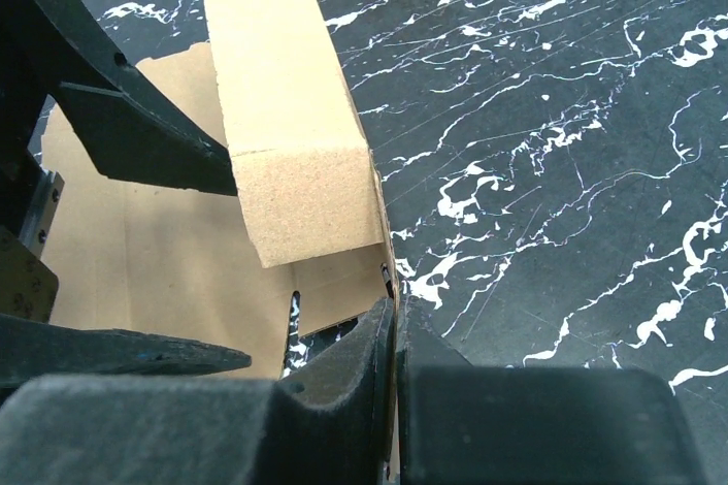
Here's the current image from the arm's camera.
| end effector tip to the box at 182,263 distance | 6 inches |
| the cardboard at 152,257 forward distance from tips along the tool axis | 3 inches |
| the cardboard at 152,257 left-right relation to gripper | left |
